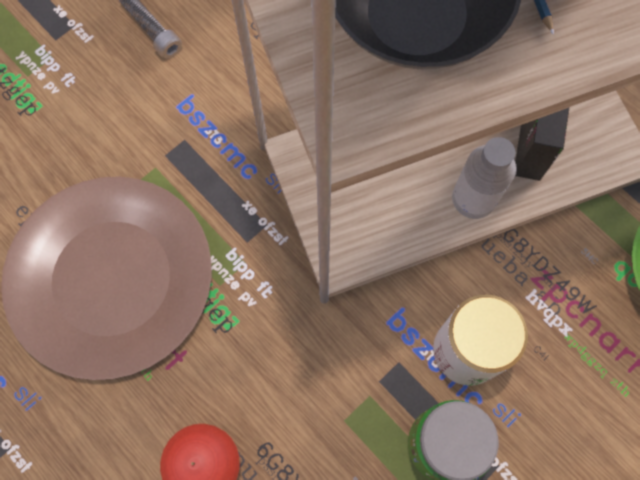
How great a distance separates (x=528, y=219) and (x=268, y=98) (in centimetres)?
33.4

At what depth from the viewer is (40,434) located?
774 millimetres

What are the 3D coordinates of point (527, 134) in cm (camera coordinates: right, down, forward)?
(22.3, -11.4, 80.1)

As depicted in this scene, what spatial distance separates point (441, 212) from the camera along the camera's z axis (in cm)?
82.7

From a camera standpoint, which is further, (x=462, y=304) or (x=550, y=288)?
(x=550, y=288)

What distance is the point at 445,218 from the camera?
0.825m

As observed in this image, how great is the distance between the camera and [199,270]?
31.86 inches

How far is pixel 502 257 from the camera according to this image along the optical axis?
82.8cm

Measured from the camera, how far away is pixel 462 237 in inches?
32.22

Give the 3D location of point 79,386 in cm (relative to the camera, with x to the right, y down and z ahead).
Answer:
(-25.5, 15.5, 78.9)

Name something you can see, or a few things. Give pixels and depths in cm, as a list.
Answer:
- jar [453,441]: 67.5 cm
- can [480,340]: 69.0 cm

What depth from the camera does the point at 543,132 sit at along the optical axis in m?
0.758

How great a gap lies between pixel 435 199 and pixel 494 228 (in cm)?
7.2

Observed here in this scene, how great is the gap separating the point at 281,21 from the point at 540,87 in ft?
0.618

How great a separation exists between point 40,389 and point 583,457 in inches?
22.48

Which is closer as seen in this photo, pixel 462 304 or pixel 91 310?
pixel 462 304

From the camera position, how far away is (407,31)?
0.525 metres

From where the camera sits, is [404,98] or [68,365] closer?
[404,98]
